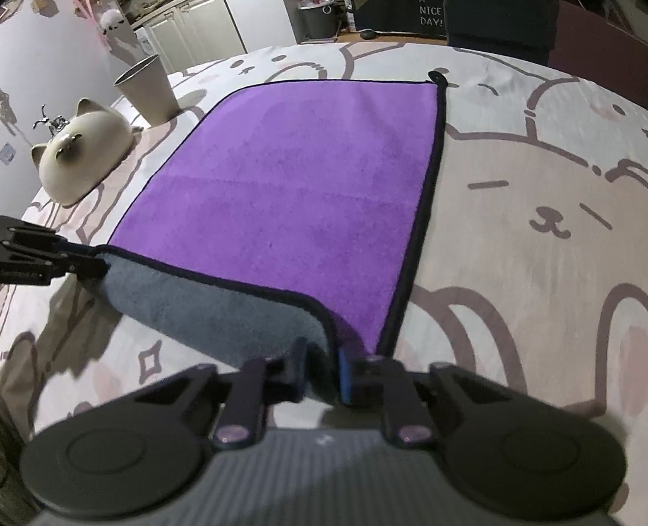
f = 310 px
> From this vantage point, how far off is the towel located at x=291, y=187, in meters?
about 0.247 m
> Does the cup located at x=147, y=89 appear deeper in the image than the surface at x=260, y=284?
yes
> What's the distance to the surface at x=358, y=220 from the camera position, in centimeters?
about 21.5 cm
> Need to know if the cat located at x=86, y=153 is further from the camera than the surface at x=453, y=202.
yes
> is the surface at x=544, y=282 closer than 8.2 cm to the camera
no
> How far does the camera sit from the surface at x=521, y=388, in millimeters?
about 137 mm
